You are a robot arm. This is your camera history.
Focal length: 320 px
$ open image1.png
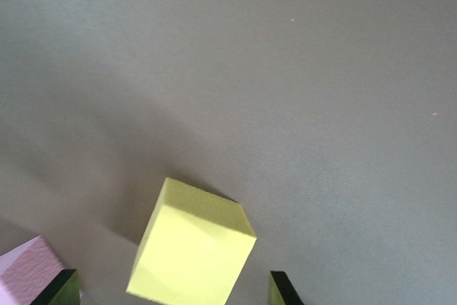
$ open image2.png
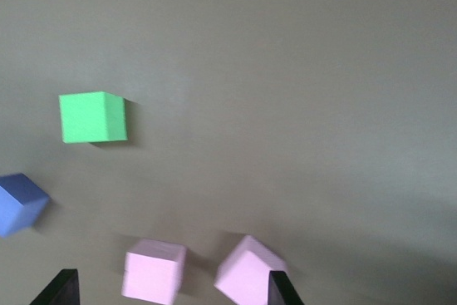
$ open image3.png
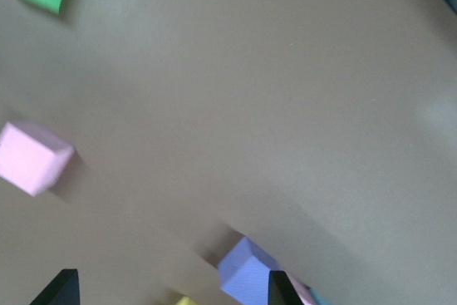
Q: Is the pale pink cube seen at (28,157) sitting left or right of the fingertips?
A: Left.
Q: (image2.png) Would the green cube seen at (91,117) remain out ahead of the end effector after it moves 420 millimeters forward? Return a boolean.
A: False
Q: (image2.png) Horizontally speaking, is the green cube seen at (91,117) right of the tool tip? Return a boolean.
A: False
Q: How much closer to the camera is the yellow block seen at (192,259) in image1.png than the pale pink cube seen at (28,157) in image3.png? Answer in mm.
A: 180 millimeters.
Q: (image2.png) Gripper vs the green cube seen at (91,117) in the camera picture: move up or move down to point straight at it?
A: Up.
